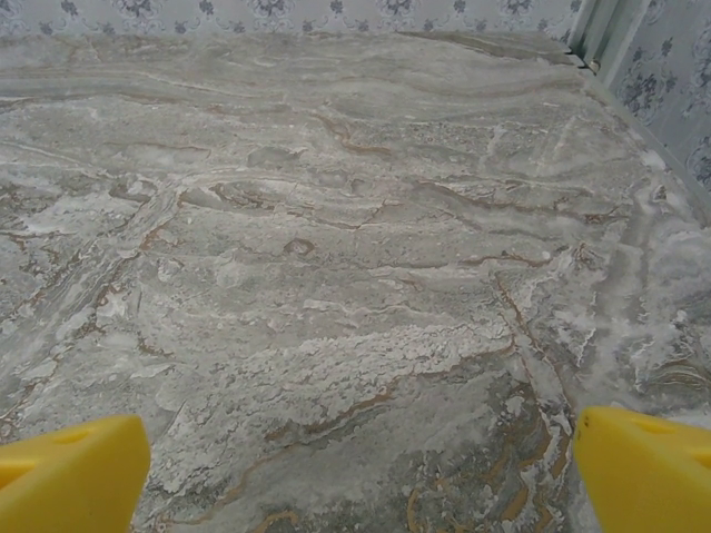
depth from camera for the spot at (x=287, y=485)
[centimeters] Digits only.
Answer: 14.6
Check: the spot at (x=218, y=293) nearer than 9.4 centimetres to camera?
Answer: no
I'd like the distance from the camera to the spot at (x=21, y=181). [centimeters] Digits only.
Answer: 24.4
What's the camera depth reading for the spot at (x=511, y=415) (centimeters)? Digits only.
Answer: 16.4
